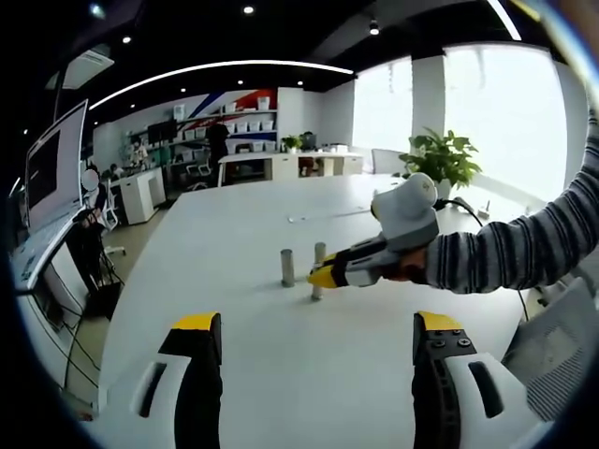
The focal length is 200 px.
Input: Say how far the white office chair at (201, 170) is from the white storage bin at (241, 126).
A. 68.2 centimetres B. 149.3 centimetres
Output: B
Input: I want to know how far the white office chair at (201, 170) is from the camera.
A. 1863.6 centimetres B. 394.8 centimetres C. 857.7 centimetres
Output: B
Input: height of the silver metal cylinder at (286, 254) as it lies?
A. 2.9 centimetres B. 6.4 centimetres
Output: B
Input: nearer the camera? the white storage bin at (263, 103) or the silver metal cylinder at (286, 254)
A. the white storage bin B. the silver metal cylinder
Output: B
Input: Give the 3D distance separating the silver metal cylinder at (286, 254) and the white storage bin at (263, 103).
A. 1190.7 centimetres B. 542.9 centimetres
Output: B
